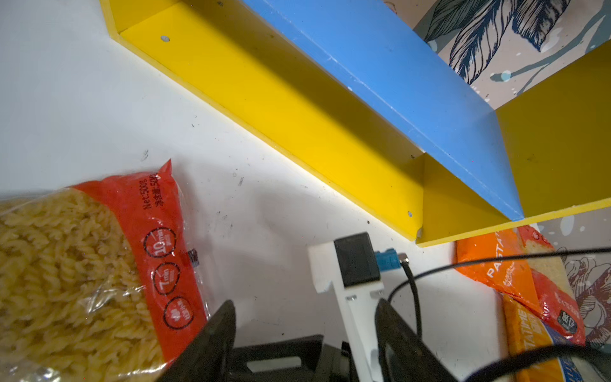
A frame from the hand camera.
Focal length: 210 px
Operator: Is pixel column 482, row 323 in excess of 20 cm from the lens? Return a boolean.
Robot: true
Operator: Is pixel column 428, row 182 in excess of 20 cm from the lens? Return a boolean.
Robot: true
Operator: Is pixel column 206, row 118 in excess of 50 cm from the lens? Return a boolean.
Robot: false
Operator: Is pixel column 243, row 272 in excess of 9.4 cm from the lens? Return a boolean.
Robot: true
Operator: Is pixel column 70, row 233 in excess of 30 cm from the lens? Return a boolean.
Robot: false
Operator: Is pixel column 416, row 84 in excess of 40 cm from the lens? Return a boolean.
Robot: false
